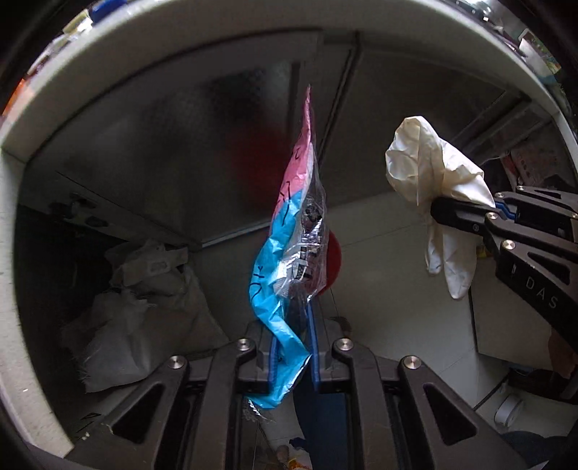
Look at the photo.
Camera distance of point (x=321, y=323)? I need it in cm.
9.7 centimeters
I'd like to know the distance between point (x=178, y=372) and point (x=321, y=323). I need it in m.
0.066 meters
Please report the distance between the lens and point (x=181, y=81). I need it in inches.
4.9 inches
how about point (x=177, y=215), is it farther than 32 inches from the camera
No
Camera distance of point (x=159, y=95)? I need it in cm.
12.8 centimeters
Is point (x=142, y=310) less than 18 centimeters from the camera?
No
